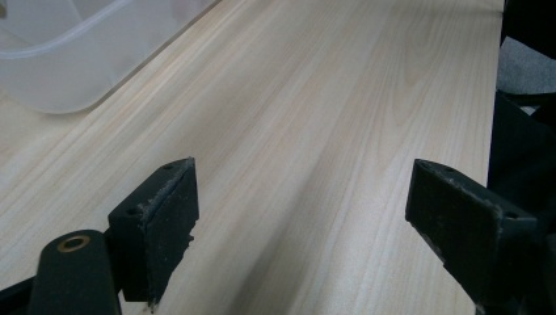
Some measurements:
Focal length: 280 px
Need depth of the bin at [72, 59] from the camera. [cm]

11.6 cm

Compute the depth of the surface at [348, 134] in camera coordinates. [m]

0.179 m

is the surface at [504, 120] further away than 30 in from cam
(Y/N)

N

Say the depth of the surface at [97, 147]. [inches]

5.7 in

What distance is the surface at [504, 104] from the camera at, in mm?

316 mm

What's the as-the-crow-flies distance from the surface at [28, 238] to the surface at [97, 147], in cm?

4.8 cm

